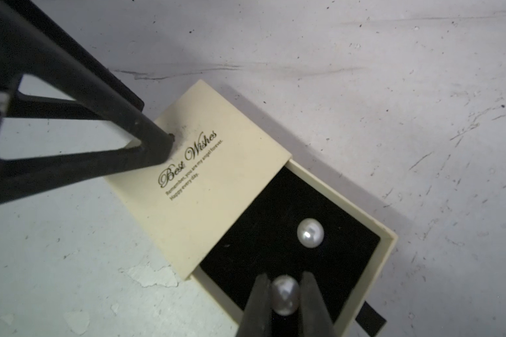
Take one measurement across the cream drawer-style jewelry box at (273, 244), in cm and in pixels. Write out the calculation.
Actual span ≈ 13.5 cm
Endpoints: (167, 160), (358, 311)
Span in the image = √((358 - 167)² + (311 - 160)²) = 243 px
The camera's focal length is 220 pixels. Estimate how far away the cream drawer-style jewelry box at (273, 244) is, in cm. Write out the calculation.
Depth = focal length × actual span / span in the image = 220 × 13.5 / 243 = 12.2 cm
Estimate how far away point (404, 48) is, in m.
0.190
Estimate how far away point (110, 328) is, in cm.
13.0
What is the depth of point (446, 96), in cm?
17.1
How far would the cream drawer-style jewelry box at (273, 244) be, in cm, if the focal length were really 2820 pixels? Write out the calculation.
Depth = focal length × actual span / span in the image = 2820 × 13.5 / 243 = 156.7 cm
